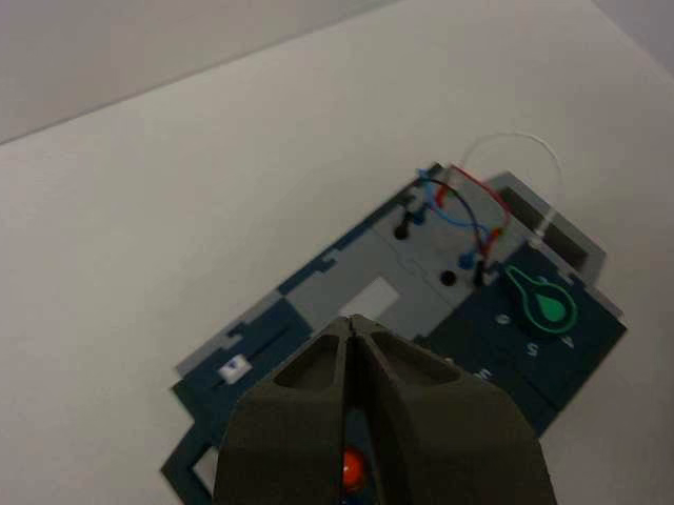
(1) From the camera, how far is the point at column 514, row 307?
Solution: 377 mm
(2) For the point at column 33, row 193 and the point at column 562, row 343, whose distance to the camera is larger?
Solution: the point at column 33, row 193
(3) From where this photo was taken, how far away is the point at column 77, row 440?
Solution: 383 mm
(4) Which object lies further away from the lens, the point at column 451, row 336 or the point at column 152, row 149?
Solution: the point at column 152, row 149
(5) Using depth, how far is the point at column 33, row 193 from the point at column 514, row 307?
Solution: 491 mm
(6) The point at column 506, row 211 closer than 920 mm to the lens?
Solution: yes
